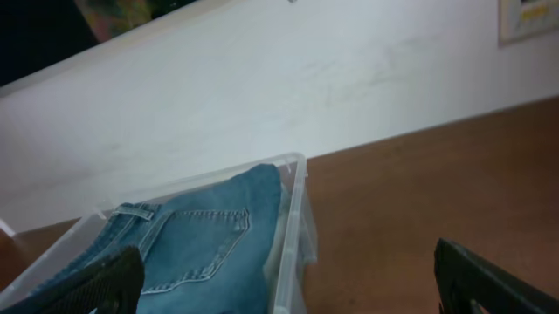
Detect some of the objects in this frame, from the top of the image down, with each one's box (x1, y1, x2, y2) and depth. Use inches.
1. clear plastic bin: [0, 154, 317, 314]; 18.0 in
2. blue denim jeans: [47, 165, 282, 314]; 12.8 in

